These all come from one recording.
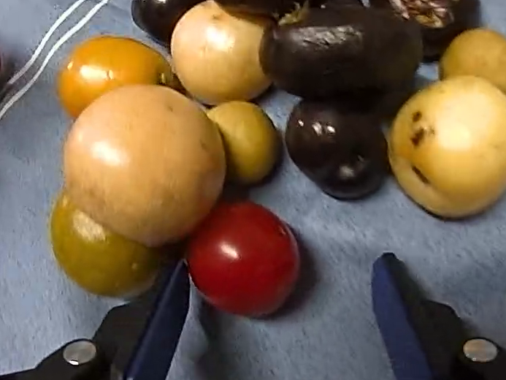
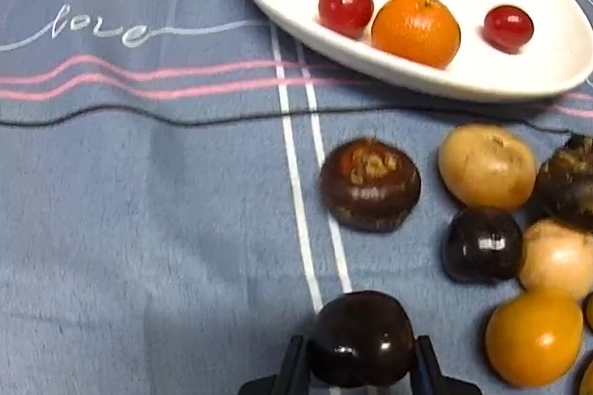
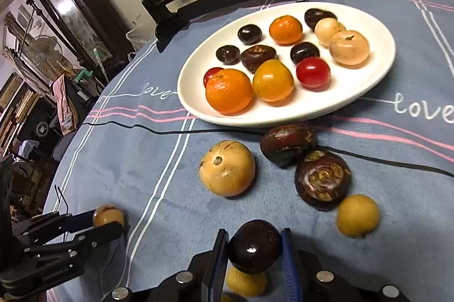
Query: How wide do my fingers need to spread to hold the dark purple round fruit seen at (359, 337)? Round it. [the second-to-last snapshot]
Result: 3 centimeters
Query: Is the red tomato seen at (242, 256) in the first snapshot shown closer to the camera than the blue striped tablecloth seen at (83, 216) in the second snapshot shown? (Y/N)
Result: Y
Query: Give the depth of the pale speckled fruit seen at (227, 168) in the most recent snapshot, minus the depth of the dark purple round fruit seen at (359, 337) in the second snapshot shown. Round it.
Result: 5 centimeters
